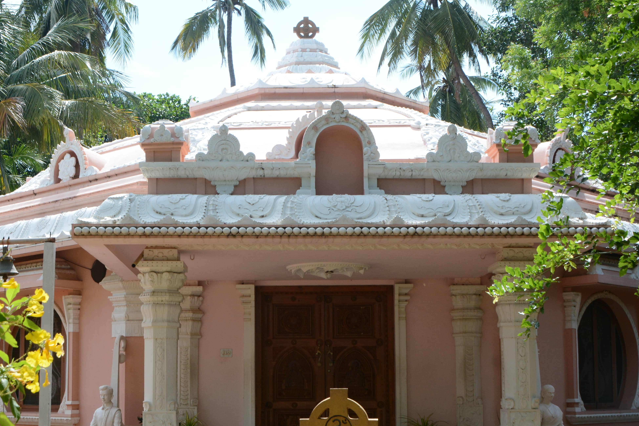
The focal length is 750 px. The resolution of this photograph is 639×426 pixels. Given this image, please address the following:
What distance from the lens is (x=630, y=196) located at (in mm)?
3473

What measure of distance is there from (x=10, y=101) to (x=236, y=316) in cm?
771

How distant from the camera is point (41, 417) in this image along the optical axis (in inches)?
315

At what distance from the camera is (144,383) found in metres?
9.41

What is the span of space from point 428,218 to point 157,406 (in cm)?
350

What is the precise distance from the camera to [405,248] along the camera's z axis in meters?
7.94

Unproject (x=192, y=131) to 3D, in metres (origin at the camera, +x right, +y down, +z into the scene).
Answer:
(-2.01, -1.28, 11.79)

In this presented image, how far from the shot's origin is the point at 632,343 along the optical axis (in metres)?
12.2

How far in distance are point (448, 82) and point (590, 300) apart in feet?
49.1

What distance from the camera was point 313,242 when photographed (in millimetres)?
7761

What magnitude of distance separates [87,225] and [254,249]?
1754 mm

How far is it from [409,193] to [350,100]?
11.9 feet

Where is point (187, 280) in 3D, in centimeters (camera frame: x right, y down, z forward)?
(-186, 94, 1039)

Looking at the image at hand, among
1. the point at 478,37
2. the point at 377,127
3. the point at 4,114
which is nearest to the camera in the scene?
the point at 377,127

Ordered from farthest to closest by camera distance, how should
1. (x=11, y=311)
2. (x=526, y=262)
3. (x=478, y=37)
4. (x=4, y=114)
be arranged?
(x=478, y=37), (x=4, y=114), (x=526, y=262), (x=11, y=311)

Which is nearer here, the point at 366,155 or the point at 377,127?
the point at 366,155

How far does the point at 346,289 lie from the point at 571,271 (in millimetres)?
3206

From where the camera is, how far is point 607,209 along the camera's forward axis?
3.61 metres

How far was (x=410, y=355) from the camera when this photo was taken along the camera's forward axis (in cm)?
1050

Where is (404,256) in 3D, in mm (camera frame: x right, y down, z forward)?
(980, 506, 8691)

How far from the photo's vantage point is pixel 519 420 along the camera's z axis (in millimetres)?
7910

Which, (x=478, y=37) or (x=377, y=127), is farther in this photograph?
(x=478, y=37)
